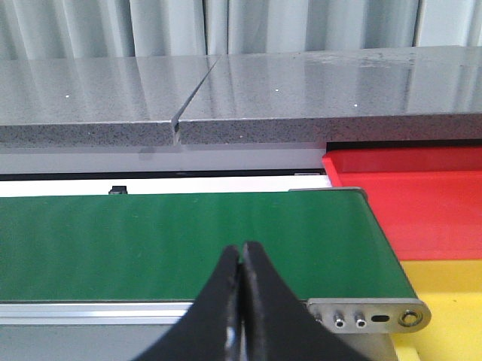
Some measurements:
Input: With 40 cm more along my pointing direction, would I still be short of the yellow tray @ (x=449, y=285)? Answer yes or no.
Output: no
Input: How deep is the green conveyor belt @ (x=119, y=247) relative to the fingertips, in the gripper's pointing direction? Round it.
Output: around 0.17 m
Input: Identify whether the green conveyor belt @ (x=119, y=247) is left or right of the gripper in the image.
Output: left
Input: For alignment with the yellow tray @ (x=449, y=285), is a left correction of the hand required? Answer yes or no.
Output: no
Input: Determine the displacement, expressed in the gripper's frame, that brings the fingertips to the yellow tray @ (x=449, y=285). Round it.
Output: right: 0.19 m, then down: 0.14 m, then forward: 0.18 m
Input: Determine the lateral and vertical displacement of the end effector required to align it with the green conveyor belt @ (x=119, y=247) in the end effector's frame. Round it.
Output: left: 0.11 m, then down: 0.10 m
